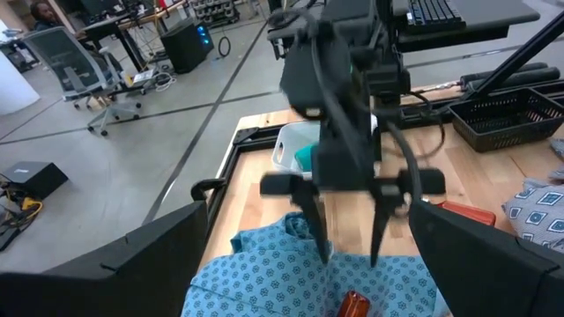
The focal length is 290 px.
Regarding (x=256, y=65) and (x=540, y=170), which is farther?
(x=256, y=65)

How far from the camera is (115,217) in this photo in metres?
2.051

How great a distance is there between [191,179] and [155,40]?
11.619ft

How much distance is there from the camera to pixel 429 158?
542 millimetres

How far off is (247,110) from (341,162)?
2654mm

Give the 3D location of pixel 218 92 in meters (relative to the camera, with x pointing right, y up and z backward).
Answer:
(-0.778, 0.801, -3.342)

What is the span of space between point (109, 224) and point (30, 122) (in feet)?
11.638

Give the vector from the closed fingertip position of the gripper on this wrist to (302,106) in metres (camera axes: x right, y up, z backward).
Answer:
(0.005, 0.065, -0.131)

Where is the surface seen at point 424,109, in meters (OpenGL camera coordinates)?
(0.308, 0.114, -0.626)

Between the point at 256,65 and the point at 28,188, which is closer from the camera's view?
the point at 28,188

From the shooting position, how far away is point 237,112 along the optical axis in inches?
111.45

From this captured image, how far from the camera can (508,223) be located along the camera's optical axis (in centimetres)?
40.0

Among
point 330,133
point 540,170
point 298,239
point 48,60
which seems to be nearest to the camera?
point 330,133

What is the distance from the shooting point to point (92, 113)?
385.8 cm

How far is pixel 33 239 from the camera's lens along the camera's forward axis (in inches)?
82.78

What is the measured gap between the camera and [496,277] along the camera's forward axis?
6.8 centimetres

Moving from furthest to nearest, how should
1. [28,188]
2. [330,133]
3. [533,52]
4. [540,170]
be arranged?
[28,188]
[533,52]
[540,170]
[330,133]

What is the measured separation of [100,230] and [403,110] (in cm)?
213.7

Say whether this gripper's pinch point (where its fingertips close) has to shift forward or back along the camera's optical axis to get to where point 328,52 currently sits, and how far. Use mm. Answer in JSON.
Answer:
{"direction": "forward", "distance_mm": 126}

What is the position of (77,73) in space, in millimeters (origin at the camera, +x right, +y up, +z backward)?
(-2165, 920, -2959)

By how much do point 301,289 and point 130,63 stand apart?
4.799m

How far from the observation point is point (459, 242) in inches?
3.14

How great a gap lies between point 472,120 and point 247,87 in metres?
2.877

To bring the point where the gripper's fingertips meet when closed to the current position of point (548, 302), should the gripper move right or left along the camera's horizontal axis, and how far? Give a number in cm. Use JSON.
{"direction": "right", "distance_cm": 4.3}

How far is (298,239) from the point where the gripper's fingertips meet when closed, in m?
0.263

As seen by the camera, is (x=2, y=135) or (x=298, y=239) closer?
(x=298, y=239)

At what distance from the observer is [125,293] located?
0.061 meters
